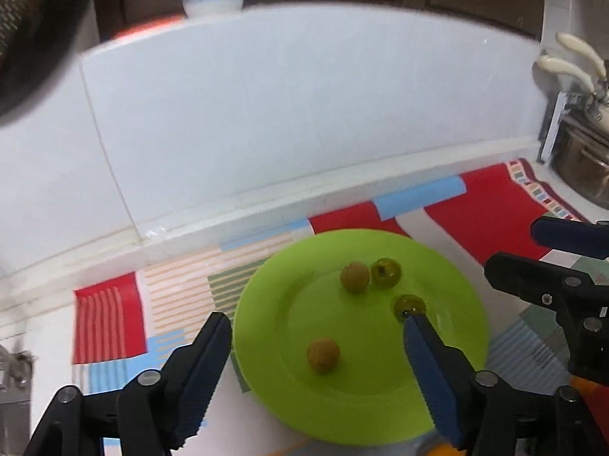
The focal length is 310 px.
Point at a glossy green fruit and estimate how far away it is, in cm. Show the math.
Pixel: (385, 272)
Edge pixels: (384, 257), (387, 289)
Size in pixels = √((387 − 384)² + (289 − 257)²) = 32 px
Actual size ≈ 3.0 cm
Distance from the camera = focal length × actual size / size in pixels = 310 × 3.0 / 32 = 29.1 cm
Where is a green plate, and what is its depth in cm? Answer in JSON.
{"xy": [452, 299], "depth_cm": 26.4}
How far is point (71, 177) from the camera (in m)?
0.22
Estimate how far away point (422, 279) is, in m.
0.29
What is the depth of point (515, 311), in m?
0.26
